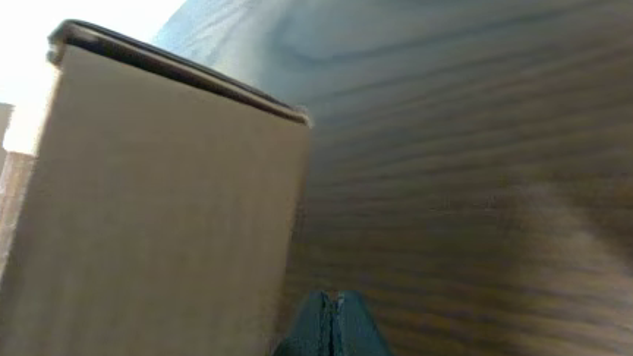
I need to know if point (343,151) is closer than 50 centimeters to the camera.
yes
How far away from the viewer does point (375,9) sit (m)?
0.196 meters
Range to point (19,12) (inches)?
19.7 inches
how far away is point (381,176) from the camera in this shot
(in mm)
183 millimeters
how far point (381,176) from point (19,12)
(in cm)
49.8 centimeters
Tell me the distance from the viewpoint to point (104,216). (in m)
0.077 meters
